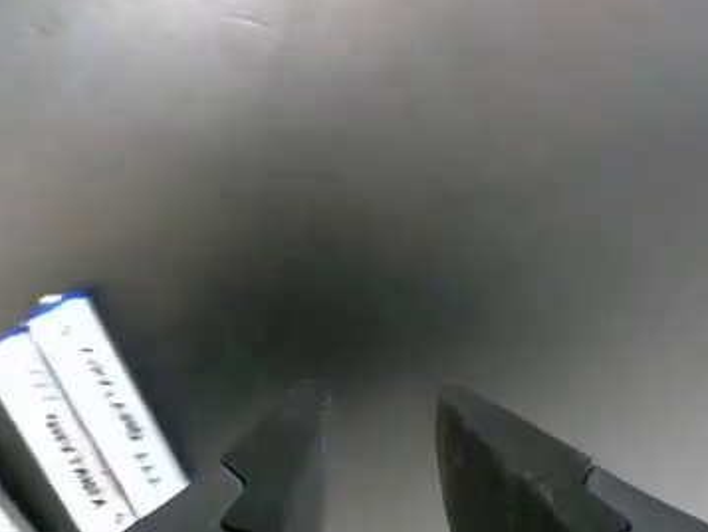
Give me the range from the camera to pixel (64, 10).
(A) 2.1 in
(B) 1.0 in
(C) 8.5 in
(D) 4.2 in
(D) 4.2 in
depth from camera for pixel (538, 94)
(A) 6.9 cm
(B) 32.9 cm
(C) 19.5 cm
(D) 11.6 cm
(D) 11.6 cm
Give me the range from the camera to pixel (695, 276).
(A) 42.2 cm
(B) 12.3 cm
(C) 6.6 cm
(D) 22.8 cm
(B) 12.3 cm
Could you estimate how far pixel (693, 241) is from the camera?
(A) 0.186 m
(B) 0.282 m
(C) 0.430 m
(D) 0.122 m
(D) 0.122 m
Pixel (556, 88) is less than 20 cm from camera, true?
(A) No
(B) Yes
(B) Yes
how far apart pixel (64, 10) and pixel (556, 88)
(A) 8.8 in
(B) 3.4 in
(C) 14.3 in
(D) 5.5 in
(B) 3.4 in
